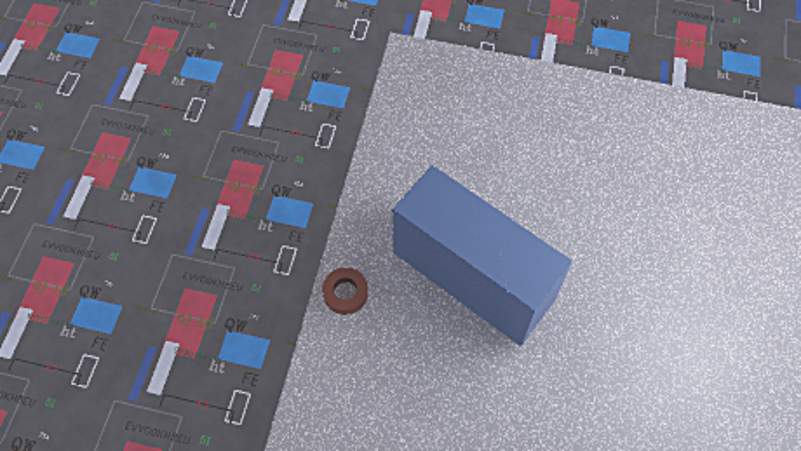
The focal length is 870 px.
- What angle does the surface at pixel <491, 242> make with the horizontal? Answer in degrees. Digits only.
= 0
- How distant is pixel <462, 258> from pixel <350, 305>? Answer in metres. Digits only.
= 0.189
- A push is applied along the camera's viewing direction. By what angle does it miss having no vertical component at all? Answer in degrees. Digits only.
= 65
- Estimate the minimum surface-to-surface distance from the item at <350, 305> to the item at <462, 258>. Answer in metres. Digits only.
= 0.058
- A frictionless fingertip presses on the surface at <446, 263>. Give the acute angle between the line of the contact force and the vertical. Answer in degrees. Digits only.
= 90
